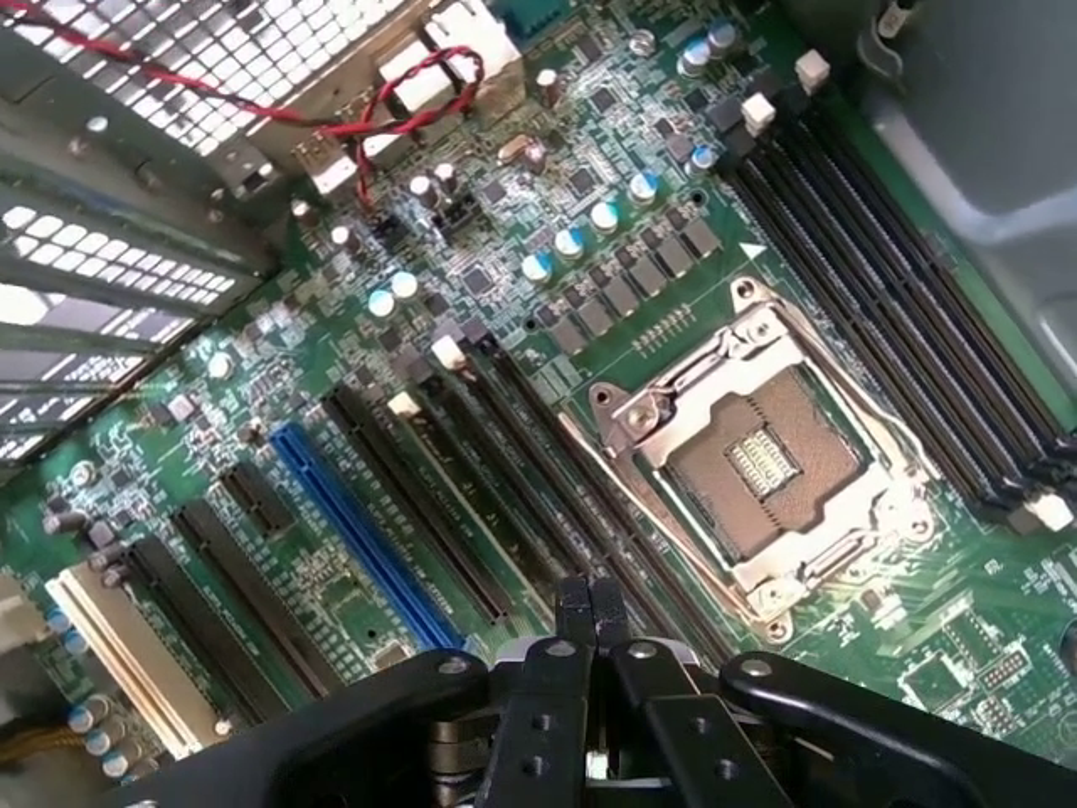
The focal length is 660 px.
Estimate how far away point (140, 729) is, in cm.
21.7
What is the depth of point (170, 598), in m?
0.21
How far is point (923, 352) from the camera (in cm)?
20.5
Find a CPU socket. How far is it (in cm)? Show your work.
Position in the image: (768, 463)
Edges: (675, 536), (851, 381)
Size in the image = sqrt((851 - 675)^2 + (536 - 381)^2) = 235 px
Actual size ≈ 7.4 cm
Distance from the camera = focal length * actual size / size in the image = 660 * 7.4 / 235 = 20.8 cm
